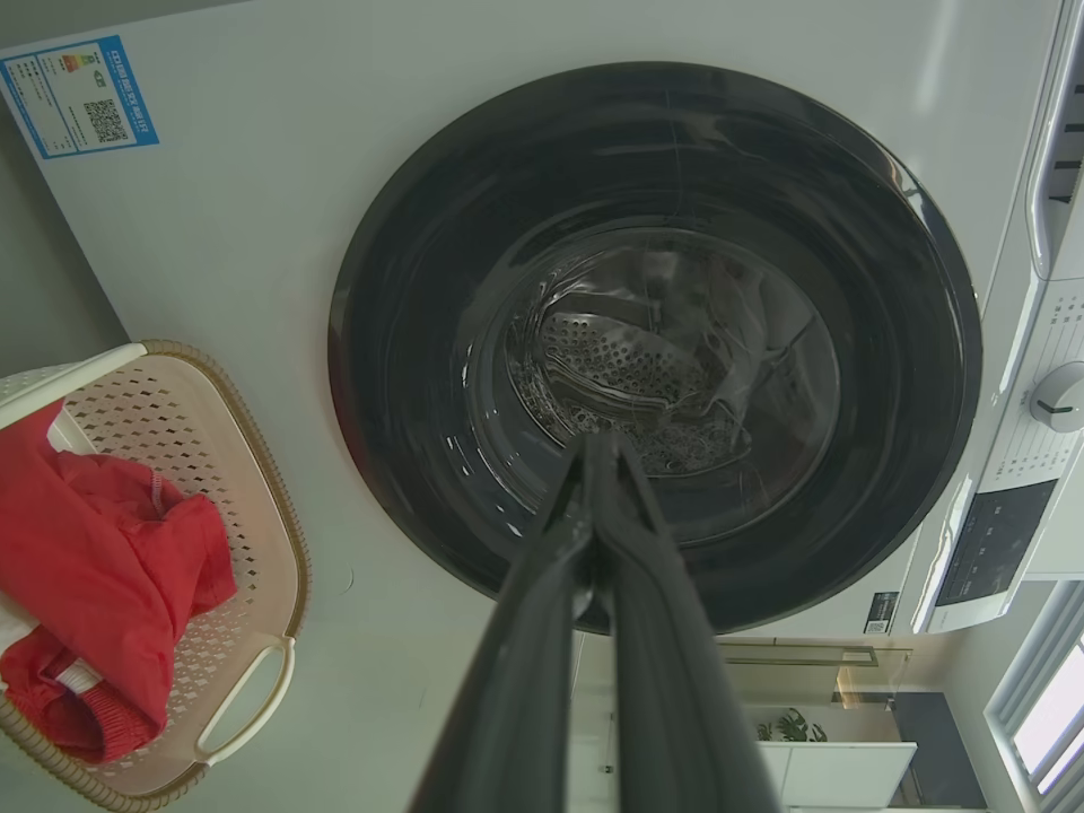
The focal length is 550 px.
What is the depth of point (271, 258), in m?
0.402
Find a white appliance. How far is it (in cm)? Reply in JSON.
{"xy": [286, 97], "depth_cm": 35.0}
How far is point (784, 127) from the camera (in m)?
0.324
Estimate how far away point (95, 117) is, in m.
0.357
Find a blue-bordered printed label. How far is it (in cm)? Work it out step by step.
Pixel: (75, 92)
Endpoints: (66, 46), (87, 151)
Size in the image = √((87 - 66)² + (151 - 46)²) = 107 px
Physical size ≈ 6.5 cm
Depth = focal length · physical size / size in the image = 550 · 6.5 / 107 = 33.4 cm
